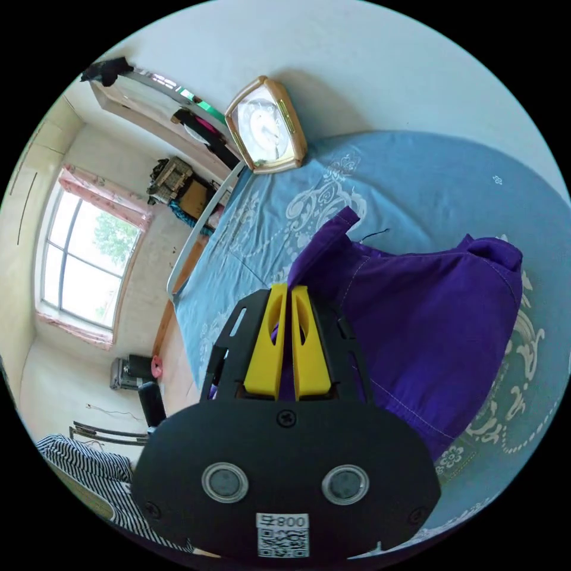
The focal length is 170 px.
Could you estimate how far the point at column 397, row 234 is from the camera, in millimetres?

Close to 307 mm.

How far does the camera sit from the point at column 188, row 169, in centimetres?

Depth: 174.5 cm.

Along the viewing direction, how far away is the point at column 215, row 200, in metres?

The depth is 0.933 m.

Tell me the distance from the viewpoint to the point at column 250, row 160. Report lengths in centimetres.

Somewhere near 79.8 cm.

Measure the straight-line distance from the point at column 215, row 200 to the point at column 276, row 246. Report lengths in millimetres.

Best guess: 724 mm.

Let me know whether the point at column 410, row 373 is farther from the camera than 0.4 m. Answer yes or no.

No

